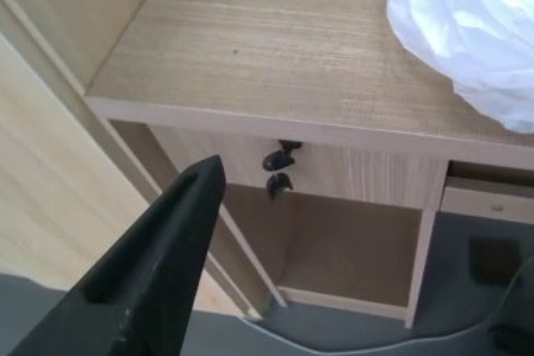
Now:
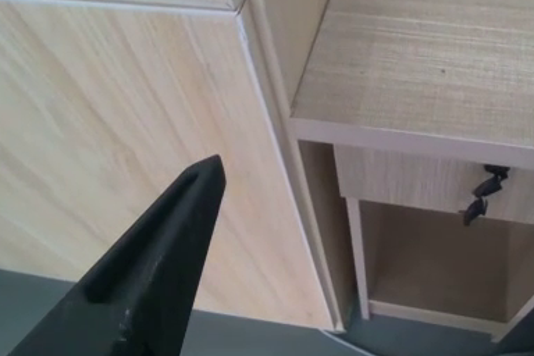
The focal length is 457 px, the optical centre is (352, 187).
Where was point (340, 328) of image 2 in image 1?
[255, 315]
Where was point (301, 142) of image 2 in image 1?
[113, 122]
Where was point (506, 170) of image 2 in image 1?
[298, 145]
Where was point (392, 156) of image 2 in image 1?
[198, 133]
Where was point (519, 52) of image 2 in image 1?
[311, 33]
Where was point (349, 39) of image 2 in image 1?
[159, 24]
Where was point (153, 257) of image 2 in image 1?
on the gripper
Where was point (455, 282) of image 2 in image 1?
[362, 269]
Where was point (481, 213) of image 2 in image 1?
[287, 187]
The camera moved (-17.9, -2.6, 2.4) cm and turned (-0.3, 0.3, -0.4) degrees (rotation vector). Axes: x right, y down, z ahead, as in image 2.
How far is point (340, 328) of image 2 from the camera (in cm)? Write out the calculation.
In image 1: (255, 315)
Lens distortion: small
With the camera's turn undone = (255, 315) rotated by (0.3, -0.3, 0.4) degrees = (252, 312)
Disparity in x = 252 - 340 = -88 px
Pixels from centre = 252 - 352 = -100 px
Depth = (focal length · move right - pixels from centre · move ahead) / disparity = (457 · (-17.9) - (-100) · 2.4) / (-88) = (-8180.3 - (-240)) / (-88) = -7940.3 / (-88) = 90.2 cm
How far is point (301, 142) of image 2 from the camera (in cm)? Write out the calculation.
In image 1: (113, 122)
Lens distortion: small
With the camera's turn undone = (113, 122) rotated by (0.3, -0.3, 0.4) degrees = (110, 118)
Disparity in x = 110 - 301 = -191 px
Pixels from centre = 110 - 352 = -242 px
Depth = (focal length · move right - pixels from centre · move ahead) / disparity = (457 · (-17.9) - (-242) · 2.4) / (-191) = (-8180.3 - (-580.8)) / (-191) = -7599.5 / (-191) = 39.8 cm
